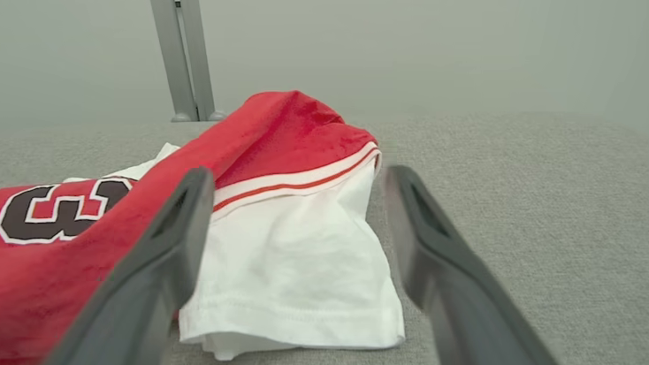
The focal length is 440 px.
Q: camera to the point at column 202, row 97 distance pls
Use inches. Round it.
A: 30 in
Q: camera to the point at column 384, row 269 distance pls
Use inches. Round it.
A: 10 in
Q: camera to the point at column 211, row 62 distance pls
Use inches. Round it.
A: 29 in
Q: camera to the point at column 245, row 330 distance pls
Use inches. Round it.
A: 9 in
